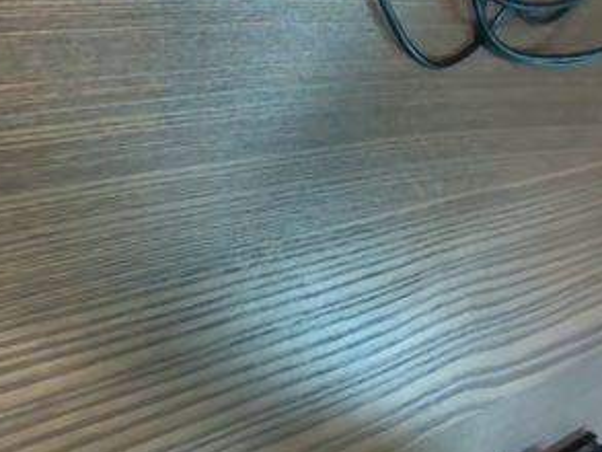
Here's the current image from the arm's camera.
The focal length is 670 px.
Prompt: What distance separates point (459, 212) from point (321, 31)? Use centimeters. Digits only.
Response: 12.9

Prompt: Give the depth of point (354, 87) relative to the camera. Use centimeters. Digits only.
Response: 27.3

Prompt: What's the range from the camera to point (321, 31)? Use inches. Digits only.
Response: 10.0

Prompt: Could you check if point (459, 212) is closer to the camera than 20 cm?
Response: no

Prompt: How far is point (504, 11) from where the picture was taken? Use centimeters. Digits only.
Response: 31.2

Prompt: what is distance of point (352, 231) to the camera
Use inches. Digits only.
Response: 11.7

